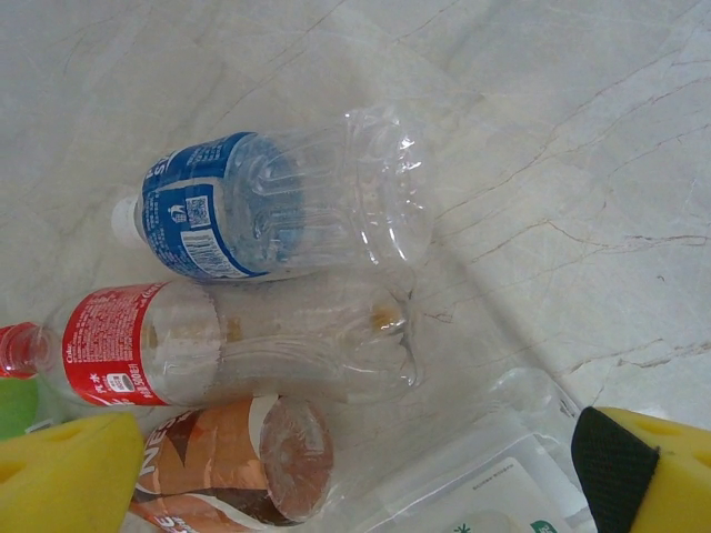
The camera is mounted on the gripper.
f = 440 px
Of the red-labelled bottle located at <223, 345> and the blue-labelled bottle located at <268, 212>, the shallower in depth is the blue-labelled bottle.
Of the two, pixel <263, 514> and pixel <332, 481>, the farther is pixel <332, 481>.
Straight-line distance, the brown-labelled bottle located at <234, 455> to the red-labelled bottle located at <223, 345>: 0.05 m.
As the crow flies, pixel <50, 491> to the blue-labelled bottle located at <268, 212> is 0.11 m.
The brown-labelled bottle located at <234, 455> is at a depth of 0.18 m.
In the real scene, pixel <82, 291> and pixel <263, 514> are separated by 0.19 m, point to point.
Pixel <244, 18> appears at a camera distance of 0.23 m.
